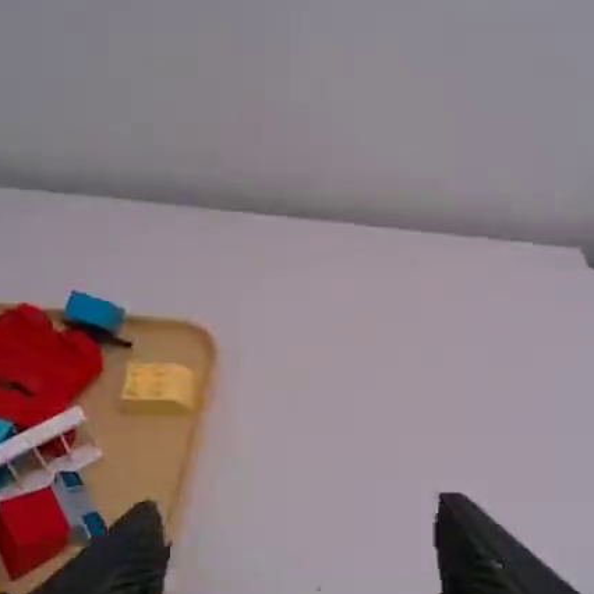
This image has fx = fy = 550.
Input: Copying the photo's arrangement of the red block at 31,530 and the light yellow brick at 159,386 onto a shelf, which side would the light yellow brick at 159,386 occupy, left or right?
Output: right
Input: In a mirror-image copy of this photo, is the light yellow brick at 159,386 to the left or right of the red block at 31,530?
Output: left
